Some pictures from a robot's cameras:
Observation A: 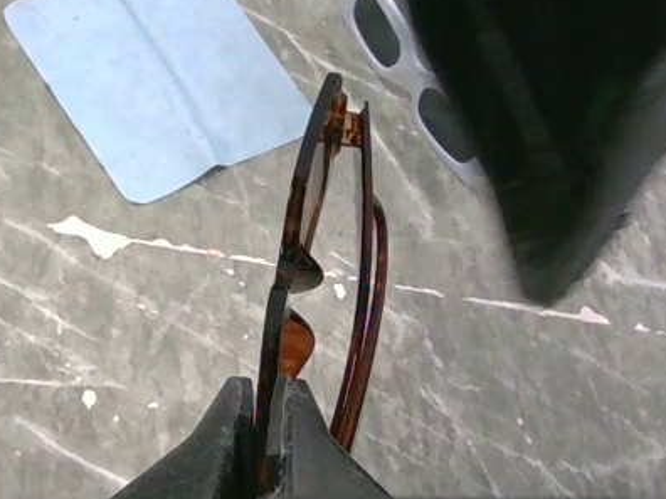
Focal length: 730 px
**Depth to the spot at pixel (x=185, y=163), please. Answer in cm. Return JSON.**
{"result_cm": 39.5}

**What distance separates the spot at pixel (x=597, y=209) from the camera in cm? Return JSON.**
{"result_cm": 14.0}

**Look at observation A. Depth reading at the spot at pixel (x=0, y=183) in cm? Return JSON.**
{"result_cm": 35.5}

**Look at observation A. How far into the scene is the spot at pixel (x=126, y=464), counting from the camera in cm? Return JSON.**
{"result_cm": 31.6}

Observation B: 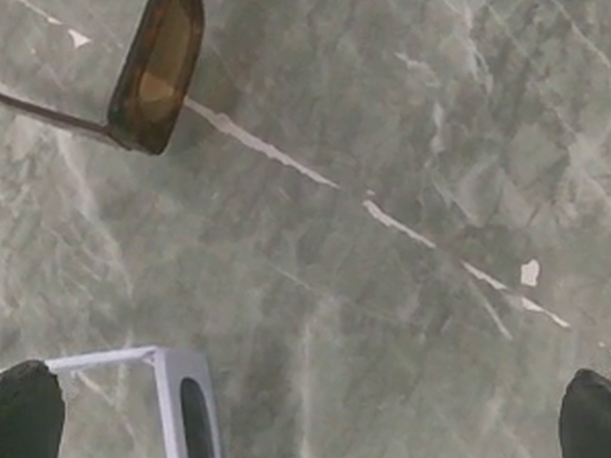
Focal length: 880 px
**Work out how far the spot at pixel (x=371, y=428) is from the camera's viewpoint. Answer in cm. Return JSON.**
{"result_cm": 30.0}

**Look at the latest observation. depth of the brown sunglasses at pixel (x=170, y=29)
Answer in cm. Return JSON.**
{"result_cm": 31.9}

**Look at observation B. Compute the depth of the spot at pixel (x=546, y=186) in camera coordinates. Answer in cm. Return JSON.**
{"result_cm": 30.1}

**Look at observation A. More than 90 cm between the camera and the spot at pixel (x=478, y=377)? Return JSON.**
{"result": false}

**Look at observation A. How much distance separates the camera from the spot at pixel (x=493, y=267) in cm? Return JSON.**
{"result_cm": 44.0}

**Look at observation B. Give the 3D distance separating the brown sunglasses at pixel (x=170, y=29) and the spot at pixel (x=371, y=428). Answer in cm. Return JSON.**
{"result_cm": 15.7}

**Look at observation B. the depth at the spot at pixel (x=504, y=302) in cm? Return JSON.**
{"result_cm": 29.7}

